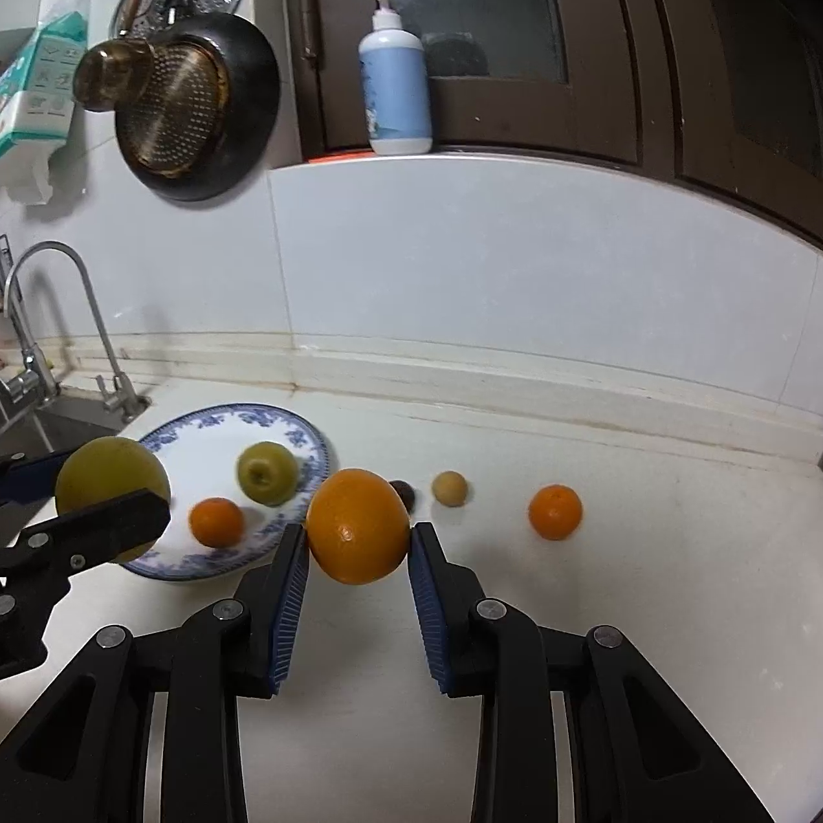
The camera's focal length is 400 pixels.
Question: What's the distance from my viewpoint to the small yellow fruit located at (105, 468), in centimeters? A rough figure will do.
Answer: It's roughly 13 cm from the lens.

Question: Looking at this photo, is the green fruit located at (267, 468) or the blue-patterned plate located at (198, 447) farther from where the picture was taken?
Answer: The blue-patterned plate, it's more distant.

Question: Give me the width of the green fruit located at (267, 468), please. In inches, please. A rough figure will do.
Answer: Approximately 2 in.

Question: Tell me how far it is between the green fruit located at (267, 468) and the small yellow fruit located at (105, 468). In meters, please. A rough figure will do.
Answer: I get 0.17 m.

